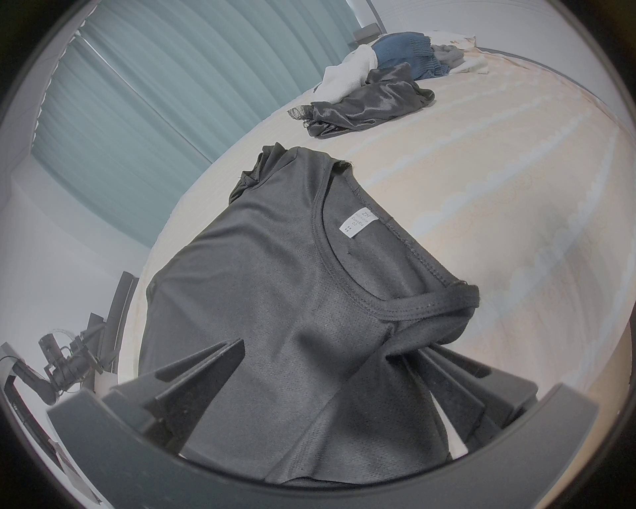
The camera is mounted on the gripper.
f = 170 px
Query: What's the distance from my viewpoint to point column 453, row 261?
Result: 9.6 centimetres.
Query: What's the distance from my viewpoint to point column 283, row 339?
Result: 13.0 centimetres.
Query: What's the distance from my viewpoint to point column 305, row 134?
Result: 33.7 centimetres.
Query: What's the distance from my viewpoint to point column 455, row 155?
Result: 13.0 centimetres.
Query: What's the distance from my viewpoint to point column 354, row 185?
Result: 17.5 centimetres.
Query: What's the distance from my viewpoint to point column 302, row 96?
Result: 74.7 centimetres.
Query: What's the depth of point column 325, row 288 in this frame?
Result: 13.1 centimetres.
